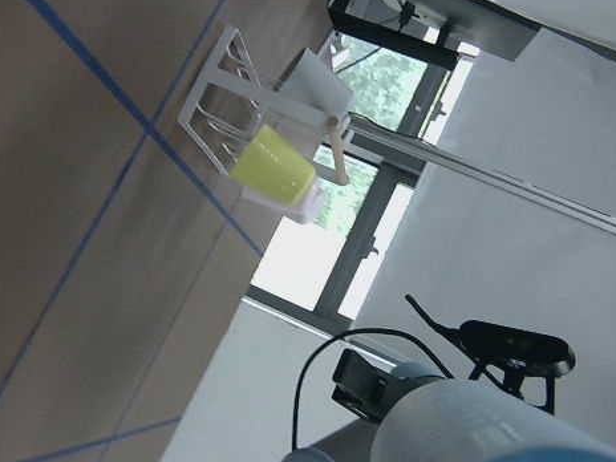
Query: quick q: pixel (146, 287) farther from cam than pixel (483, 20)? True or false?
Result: False.
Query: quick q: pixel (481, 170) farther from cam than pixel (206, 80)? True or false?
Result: True.
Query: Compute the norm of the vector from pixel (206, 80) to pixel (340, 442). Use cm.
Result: 42.4 cm.
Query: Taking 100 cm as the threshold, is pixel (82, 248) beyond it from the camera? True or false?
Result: False.
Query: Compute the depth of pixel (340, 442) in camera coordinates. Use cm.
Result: 58.4 cm.
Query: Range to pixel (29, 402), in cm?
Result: 66.5 cm.
